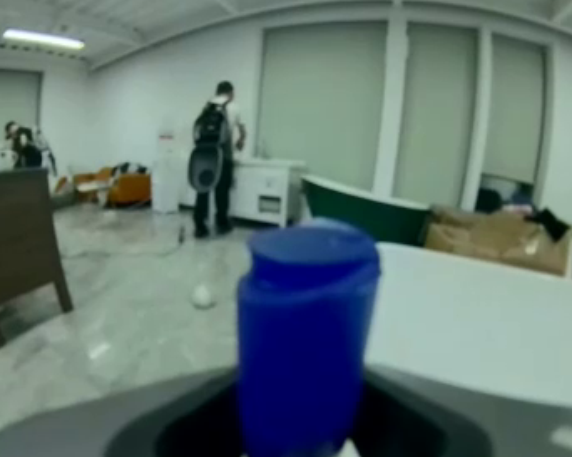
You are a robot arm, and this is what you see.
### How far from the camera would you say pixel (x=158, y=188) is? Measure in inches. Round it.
130

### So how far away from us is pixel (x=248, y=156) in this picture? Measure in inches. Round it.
125

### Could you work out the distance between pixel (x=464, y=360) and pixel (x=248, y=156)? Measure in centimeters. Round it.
309

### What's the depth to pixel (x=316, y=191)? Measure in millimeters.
2201

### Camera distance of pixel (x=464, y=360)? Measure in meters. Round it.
0.56

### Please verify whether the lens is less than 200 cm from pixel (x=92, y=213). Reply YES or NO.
NO.

